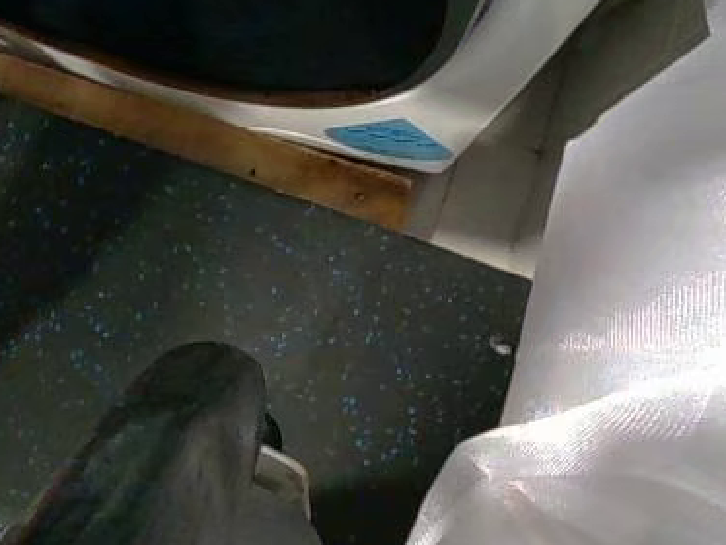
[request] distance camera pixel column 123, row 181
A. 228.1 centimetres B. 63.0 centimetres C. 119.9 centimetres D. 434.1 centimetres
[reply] B
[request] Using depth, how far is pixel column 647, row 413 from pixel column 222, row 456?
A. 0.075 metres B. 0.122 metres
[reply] B
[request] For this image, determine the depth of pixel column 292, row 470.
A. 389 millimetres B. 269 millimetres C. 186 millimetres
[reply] B
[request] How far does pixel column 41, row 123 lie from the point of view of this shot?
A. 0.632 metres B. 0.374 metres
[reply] A
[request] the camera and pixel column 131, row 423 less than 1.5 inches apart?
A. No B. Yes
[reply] A
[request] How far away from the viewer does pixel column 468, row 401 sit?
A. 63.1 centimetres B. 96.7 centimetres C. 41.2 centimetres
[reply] A
